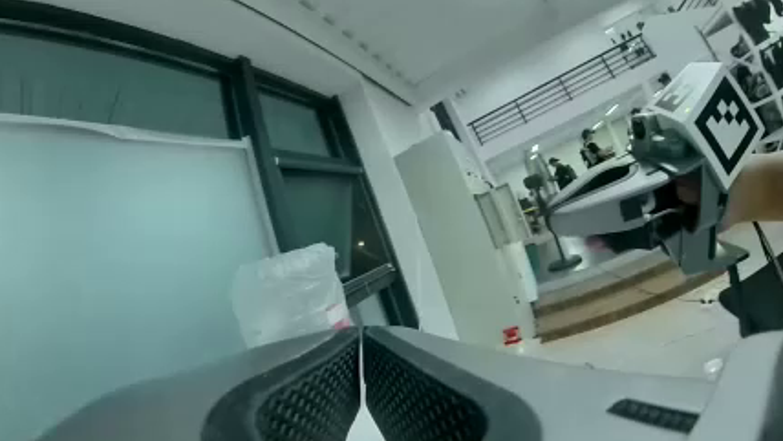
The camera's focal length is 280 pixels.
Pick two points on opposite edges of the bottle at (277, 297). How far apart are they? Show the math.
Real span ≈ 26.5 cm
Endpoints: (232, 308), (341, 282)
Apparent span = √((341 - 232)² + (308 - 282)²) = 112 px
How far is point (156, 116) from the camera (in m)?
1.055
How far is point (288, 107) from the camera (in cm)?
188.1
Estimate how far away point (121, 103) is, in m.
0.923
